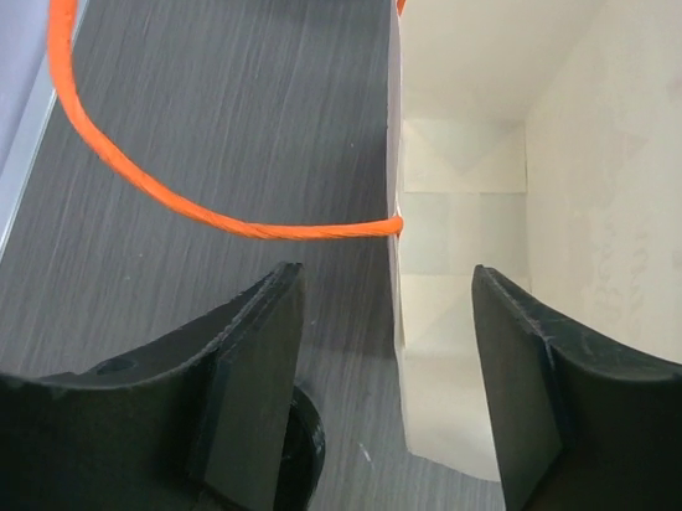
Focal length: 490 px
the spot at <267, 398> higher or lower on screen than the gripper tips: Lower.
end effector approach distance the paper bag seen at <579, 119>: 17 cm.
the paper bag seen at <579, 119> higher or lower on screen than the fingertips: Higher.
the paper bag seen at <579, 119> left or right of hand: Right.
